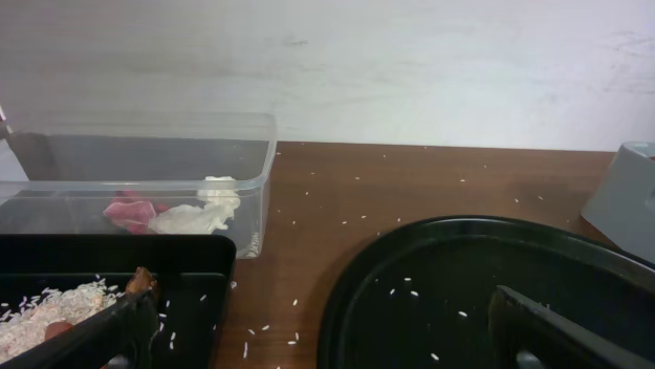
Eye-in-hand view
i need the depth for the spot at pixel (485, 177)
Report lengths in millimetres. Number only. 532
Which is farther from the spot the photo was taken from, the spot at pixel (417, 229) or the spot at pixel (416, 286)? spot at pixel (417, 229)
From the camera, how far is the spot at pixel (361, 48)? Report lengths in millimetres. Number only. 550
Which one is less deep in the scene, the spot at pixel (307, 269) or the spot at pixel (387, 53)? spot at pixel (307, 269)
Give me the depth of the spot at pixel (527, 208). Report lengths in millimetres. Number only. 458
what is distance between the spot at pixel (417, 229) and the spot at pixel (416, 286)
Report lengths in millimetres. Number only. 75
